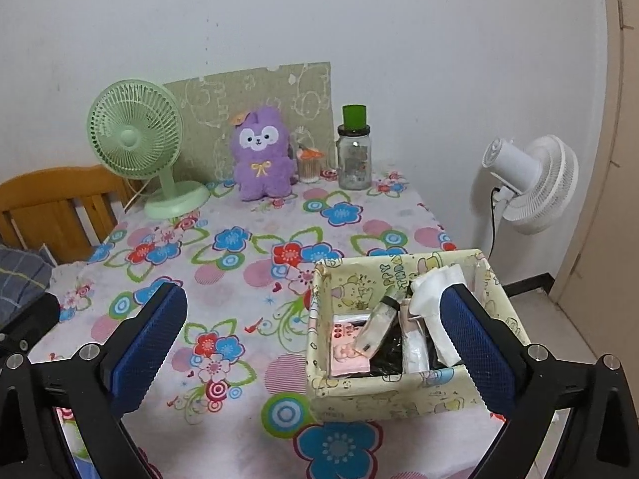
Operator: Range to the purple plush toy?
(A) 26.3 inches
(B) 105.8 inches
(C) 52.7 inches
Robot: A
Operator: the purple plush toy how wide
(A) 7.6 inches
(B) 5.1 inches
Robot: B
Operator: Work out how far the yellow cartoon box is from the camera's viewpoint.
(A) 6.8 inches
(B) 13.4 inches
Robot: B
Operator: Tell me the distance from the viewpoint to the green cap.
(A) 24.6 inches
(B) 11.6 inches
(C) 5.5 inches
Robot: A
